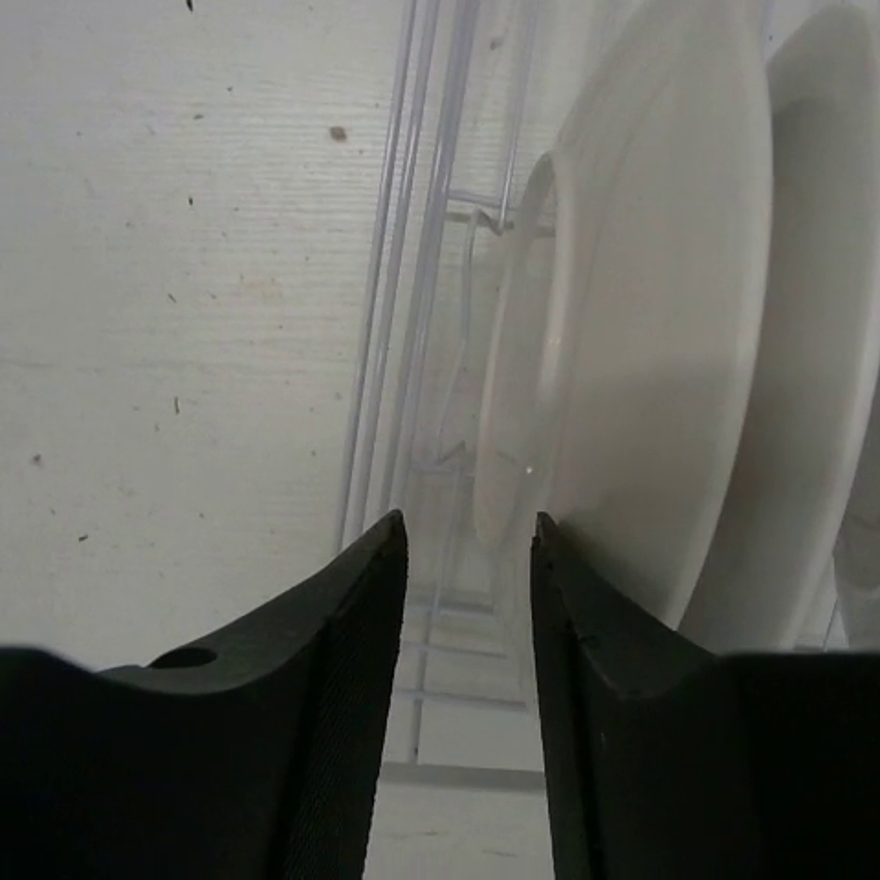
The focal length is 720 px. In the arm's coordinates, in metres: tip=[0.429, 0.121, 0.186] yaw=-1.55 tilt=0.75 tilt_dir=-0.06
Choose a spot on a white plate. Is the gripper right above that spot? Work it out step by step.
White plate: at (829, 285)
Going straight down, the gripper lands at: (454, 433)
Gap right in the image ≈ 0.064 m
Gap up in the image ≈ 0.050 m
Image right, in the arm's axes = (cos(yaw), sin(yaw)) = (cos(-1.55), sin(-1.55)) = (0.021, -1.000)
Image up, in the arm's axes = (-sin(yaw), cos(yaw)) = (1.000, 0.021)
Move = gap right * image right + gap up * image up = 0.064 * (0.021, -1.000) + 0.050 * (1.000, 0.021) = (0.051, -0.063) m
Goal = tip + move = (0.429, 0.121) + (0.051, -0.063) = (0.480, 0.058) m
Length of the move = sqrt(0.051^2 + (-0.063)^2) = 0.081 m
Lined up (within 0.02 m)? 0.081 >= 0.02, so no
